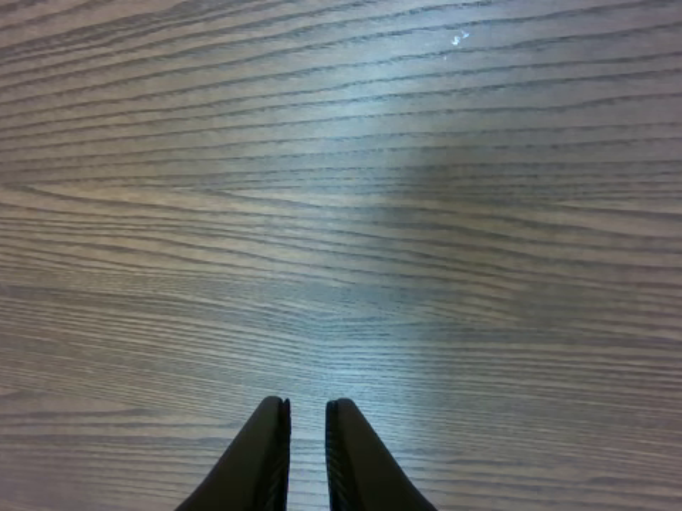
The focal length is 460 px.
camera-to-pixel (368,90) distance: 23.9 cm
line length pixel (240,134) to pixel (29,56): 13.9 cm
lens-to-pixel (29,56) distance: 25.8 cm
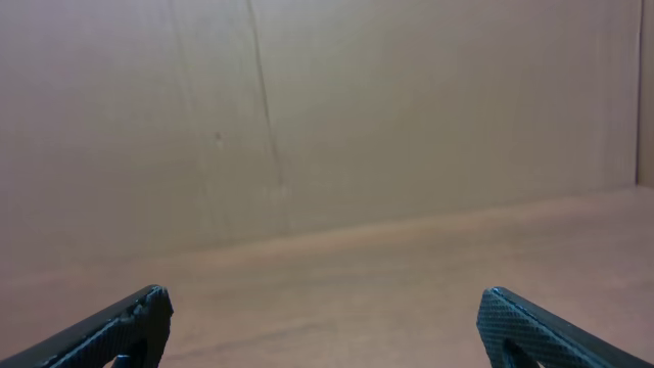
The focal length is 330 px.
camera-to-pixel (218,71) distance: 59.0 cm
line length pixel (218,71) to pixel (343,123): 24.4 cm
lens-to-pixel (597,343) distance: 6.1 cm
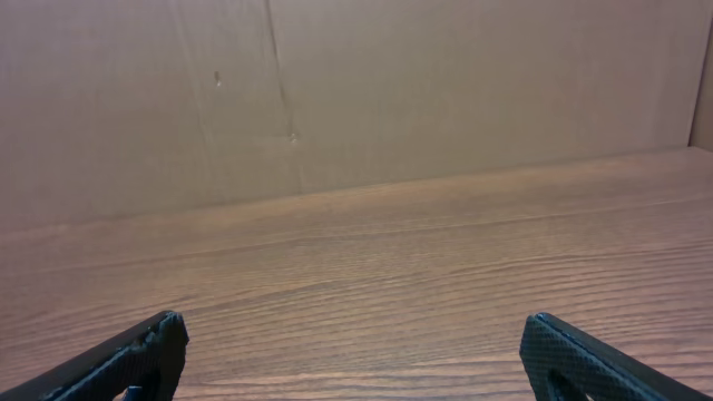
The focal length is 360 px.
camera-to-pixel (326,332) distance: 34.4 cm
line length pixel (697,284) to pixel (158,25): 73.7 cm
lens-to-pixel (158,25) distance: 54.5 cm
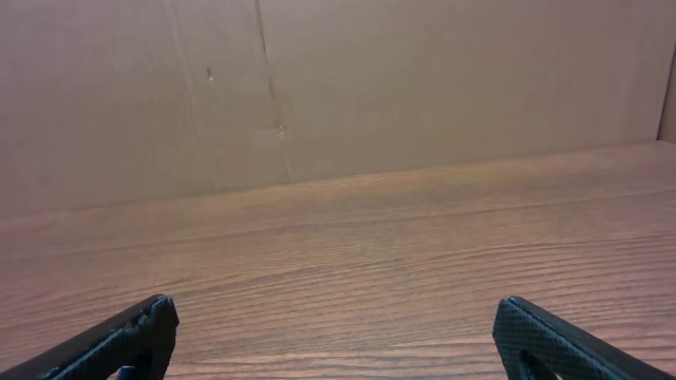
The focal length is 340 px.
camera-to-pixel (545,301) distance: 31.9 cm
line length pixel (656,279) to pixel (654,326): 6.8 cm
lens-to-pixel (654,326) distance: 28.1 cm
